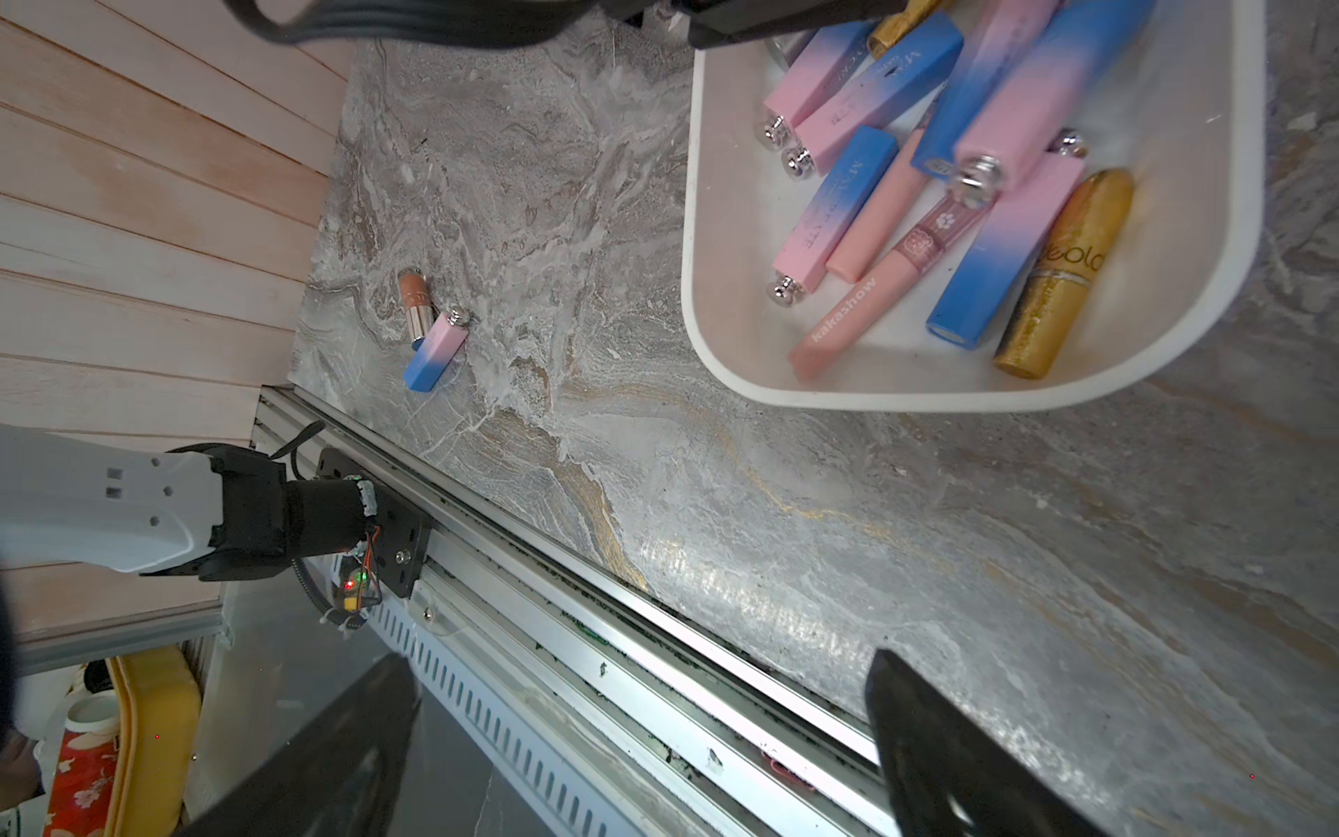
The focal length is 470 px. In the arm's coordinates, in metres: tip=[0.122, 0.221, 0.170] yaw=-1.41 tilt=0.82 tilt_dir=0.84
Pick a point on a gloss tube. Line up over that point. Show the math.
Gloss tube: pixel (861, 309)
Going straight down, the gripper lands at: (833, 567)
Gap right in the picture ≈ 0.021 m
Gap up in the picture ≈ 0.111 m
Picture right, in the arm's axes = (cos(yaw), sin(yaw)) = (cos(-1.41), sin(-1.41)) = (0.160, -0.987)
Picture up, in the arm's axes = (-sin(yaw), cos(yaw)) = (0.987, 0.160)
Move = gap right · picture right + gap up · picture up = 0.021 · (0.160, -0.987) + 0.111 · (0.987, 0.160) = (0.113, -0.003) m
Goal = tip + move = (0.122, 0.221) + (0.113, -0.003) = (0.235, 0.218) m
Distance to move = √(0.113² + (-0.003)²) = 0.113 m
Already lined up (within 0.02 m)? 0.113 ≥ 0.02, so no
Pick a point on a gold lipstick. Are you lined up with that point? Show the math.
Gold lipstick: pixel (1065, 275)
Going straight down, the gripper lands at: (833, 567)
Gap right in the picture ≈ 0.093 m
Gap up in the picture ≈ 0.109 m
Picture right, in the arm's axes = (cos(yaw), sin(yaw)) = (cos(-1.41), sin(-1.41)) = (0.160, -0.987)
Picture up, in the arm's axes = (-sin(yaw), cos(yaw)) = (0.987, 0.160)
Move = gap right · picture right + gap up · picture up = 0.093 · (0.160, -0.987) + 0.109 · (0.987, 0.160) = (0.122, -0.074) m
Goal = tip + move = (0.122, 0.221) + (0.122, -0.074) = (0.244, 0.147) m
Distance to move = √(0.122² + (-0.074)²) = 0.143 m
Lined up (within 0.02 m)? 0.143 ≥ 0.02, so no
